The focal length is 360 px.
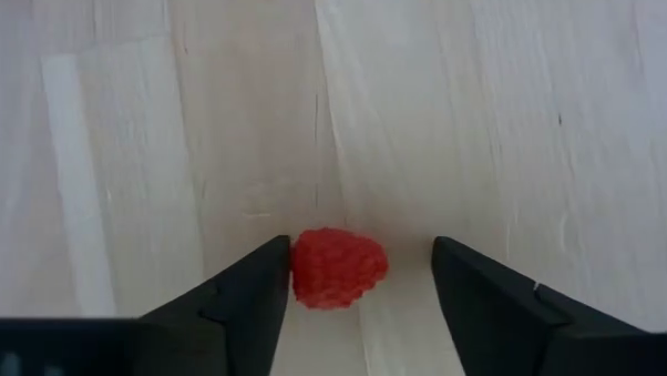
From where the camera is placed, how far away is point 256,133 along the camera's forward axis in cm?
11.3

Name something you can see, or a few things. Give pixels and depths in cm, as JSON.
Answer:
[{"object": "raspberry", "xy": [338, 267], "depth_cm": 9.6}]

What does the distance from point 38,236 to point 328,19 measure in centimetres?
11.9

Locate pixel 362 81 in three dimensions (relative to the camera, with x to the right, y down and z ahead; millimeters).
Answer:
(9, -33, 111)

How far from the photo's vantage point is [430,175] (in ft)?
0.362

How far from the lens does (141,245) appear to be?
11.6 cm

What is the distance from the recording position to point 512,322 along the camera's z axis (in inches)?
2.64

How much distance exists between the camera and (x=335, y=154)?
11.2 cm

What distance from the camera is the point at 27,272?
0.118 meters

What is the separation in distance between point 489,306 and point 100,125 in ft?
0.409

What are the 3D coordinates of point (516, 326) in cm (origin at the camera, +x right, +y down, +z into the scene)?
(3.4, 2.5, 6.5)

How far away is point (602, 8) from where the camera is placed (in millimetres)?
107

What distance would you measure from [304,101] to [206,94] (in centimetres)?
3.1

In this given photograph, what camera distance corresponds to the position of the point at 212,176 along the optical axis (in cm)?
11.4

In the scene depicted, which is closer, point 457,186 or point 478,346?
point 478,346

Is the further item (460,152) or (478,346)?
(460,152)

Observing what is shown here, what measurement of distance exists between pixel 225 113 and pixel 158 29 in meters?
0.035
